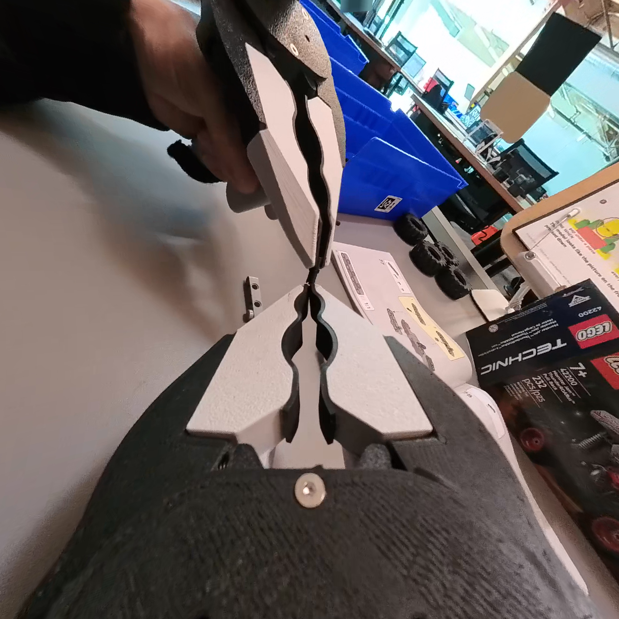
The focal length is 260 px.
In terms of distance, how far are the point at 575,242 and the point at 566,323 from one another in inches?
6.61

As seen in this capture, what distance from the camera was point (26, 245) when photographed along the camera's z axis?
14.1 cm

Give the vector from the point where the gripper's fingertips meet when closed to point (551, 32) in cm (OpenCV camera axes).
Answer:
(119.3, -135.2, 113.0)

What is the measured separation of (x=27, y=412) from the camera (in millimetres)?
109

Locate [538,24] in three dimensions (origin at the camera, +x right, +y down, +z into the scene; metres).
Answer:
(3.983, -4.953, 4.516)

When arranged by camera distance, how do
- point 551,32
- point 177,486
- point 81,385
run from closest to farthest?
point 177,486 < point 81,385 < point 551,32

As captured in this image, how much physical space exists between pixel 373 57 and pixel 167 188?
3.72 m

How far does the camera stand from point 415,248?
41.1 cm

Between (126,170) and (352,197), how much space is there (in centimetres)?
24.2

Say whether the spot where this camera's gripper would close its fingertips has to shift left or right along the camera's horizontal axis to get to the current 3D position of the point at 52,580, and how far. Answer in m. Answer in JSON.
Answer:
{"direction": "left", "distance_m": 0.042}

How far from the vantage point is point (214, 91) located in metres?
0.14

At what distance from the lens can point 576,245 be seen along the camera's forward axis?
356mm

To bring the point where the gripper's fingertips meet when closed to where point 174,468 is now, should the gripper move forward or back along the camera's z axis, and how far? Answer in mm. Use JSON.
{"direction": "back", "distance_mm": 96}

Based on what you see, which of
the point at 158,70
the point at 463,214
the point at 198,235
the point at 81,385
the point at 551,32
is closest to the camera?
the point at 81,385

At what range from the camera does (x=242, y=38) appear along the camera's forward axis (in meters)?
0.12

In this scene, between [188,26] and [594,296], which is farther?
[594,296]

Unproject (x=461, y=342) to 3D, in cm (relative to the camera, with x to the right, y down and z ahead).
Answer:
(20.7, 4.4, 35.2)

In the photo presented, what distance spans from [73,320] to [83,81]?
5.82 inches

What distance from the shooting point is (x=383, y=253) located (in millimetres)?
364

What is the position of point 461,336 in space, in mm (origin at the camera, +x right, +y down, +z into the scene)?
(212, 37, 361)

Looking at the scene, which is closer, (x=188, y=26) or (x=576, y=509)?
(x=188, y=26)

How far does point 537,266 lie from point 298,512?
45.1 cm

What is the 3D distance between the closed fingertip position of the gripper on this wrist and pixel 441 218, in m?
0.63

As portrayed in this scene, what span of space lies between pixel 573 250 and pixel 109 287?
1.719 feet

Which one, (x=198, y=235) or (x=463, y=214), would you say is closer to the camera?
(x=198, y=235)

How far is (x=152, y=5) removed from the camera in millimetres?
137

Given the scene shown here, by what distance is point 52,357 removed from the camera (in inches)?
4.83
